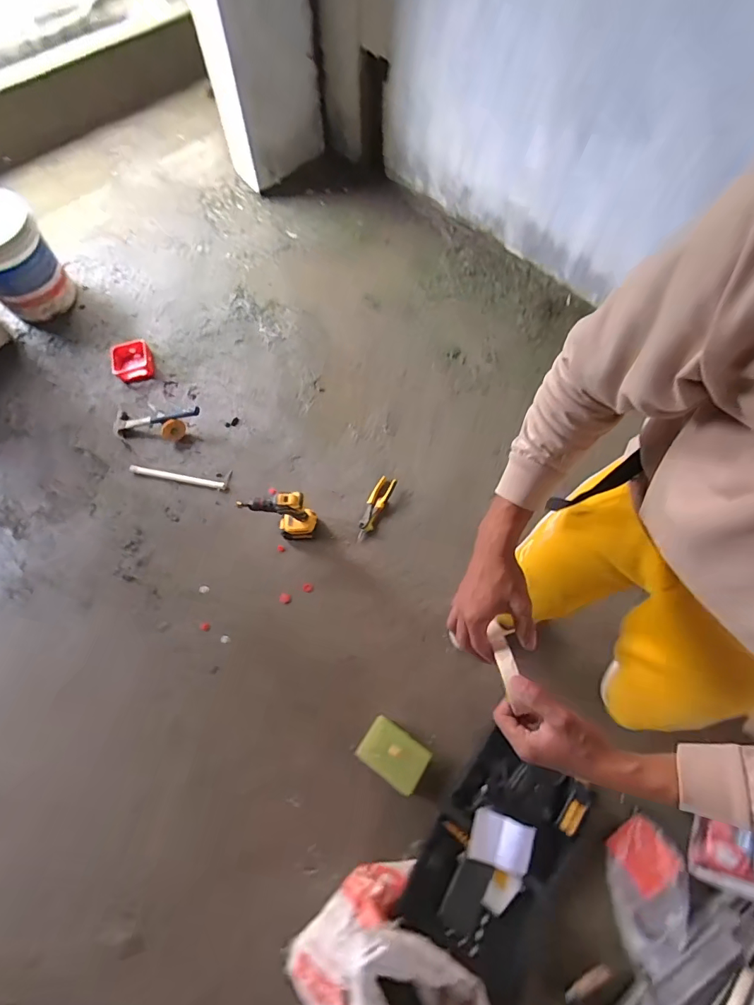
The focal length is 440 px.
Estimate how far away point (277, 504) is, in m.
1.25
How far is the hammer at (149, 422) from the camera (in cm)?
152.9
